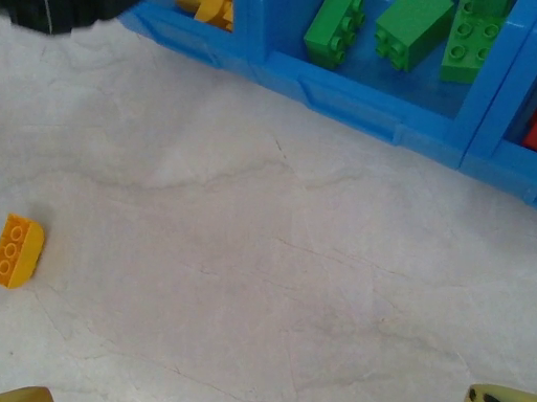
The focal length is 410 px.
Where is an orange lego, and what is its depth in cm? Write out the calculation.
Location: (22, 238)
Edges: (5, 285), (29, 220)
Apparent size = sqrt((29 - 5)^2 + (285 - 220)^2) = 69 px
Actual size ≈ 6.3 cm
Depth = focal length * actual size / apparent size = 410 * 6.3 / 69 = 37.4 cm
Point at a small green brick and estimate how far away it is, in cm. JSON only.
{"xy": [414, 26], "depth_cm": 26.9}
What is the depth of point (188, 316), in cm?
32.4
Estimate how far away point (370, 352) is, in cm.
27.7
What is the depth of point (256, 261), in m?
0.313
